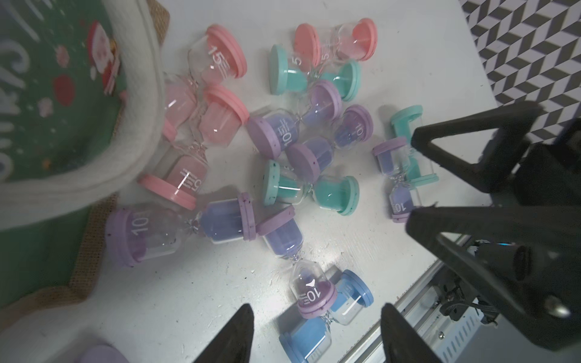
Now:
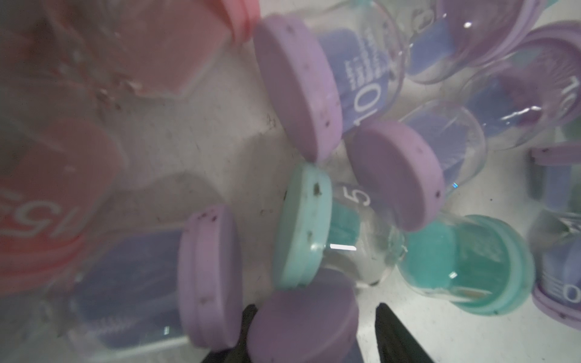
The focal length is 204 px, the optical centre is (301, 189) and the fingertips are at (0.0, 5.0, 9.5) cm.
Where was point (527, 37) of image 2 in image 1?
[346, 110]
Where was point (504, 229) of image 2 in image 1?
[352, 179]
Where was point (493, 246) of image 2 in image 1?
[344, 185]
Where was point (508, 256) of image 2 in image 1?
[350, 189]
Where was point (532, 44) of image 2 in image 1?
[345, 111]
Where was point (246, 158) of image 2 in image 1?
[249, 163]
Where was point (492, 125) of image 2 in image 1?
[344, 141]
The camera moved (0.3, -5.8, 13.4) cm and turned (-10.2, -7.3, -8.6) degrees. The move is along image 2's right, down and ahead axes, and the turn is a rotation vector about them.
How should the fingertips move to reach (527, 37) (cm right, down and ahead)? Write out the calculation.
In image 1: (346, 110)
Lens distortion: small
With the camera's turn undone = (346, 110) rotated by (10.2, 7.3, 8.6) degrees = (396, 71)
Parallax in x = 396 − 527 = -131 px
Pixels from centre = 396 − 301 = 95 px
Depth = (focal length × move right − pixels from centre × move ahead) ÷ parallax = (204 × 0.3 − 95 × 13.4) ÷ (-131) = (61.2 − 1273) ÷ (-131) = -1211.8 ÷ (-131) = 9.3 cm
Right of the camera ≈ 10.4 cm
Down from the camera ≈ -6.5 cm
From the fingertips = (right, down, depth) − fingertips = (10.4, -6.5, 9.3) − (0.0, 5.0, 9.5) = (10.4, -11.5, -0.2) cm
Between the fingers? no
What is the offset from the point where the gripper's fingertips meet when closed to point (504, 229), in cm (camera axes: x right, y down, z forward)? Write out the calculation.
In image 1: (352, 179)
Lens distortion: small
With the camera's turn undone = (352, 179) rotated by (10.2, 7.3, 8.6) degrees = (386, 151)
Parallax in x = 386 − 504 = -118 px
Pixels from centre = 386 − 301 = 85 px
Depth = (focal length × move right − pixels from centre × move ahead) ÷ parallax = (204 × 0.3 − 85 × 13.4) ÷ (-118) = (61.2 − 1139) ÷ (-118) = -1077.8 ÷ (-118) = 9.1 cm
Right of the camera ≈ 9.1 cm
Down from the camera ≈ 1.6 cm
From the fingertips = (right, down, depth) − fingertips = (9.1, 1.6, 9.1) − (0.0, 5.0, 9.5) = (9.1, -3.4, -0.4) cm
Between the fingers? no
